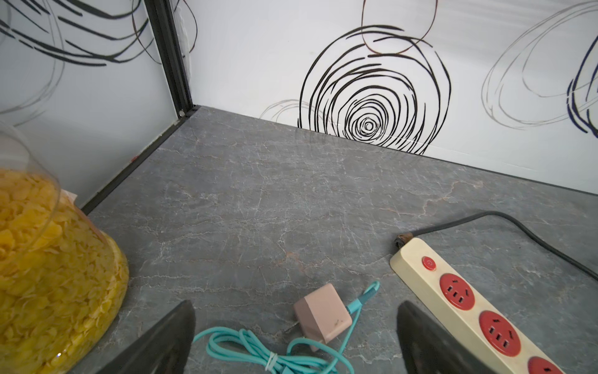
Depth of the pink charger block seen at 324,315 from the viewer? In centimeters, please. Close to 20.0 centimeters.
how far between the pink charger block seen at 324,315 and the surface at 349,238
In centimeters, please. My estimate is 11.7 centimeters.
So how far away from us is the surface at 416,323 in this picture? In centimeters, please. That's 8.0 centimeters.
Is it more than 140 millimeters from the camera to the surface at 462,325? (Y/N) Y
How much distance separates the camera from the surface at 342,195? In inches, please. Close to 13.8 inches.
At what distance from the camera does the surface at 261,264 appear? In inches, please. It's roughly 10.1 inches from the lens.
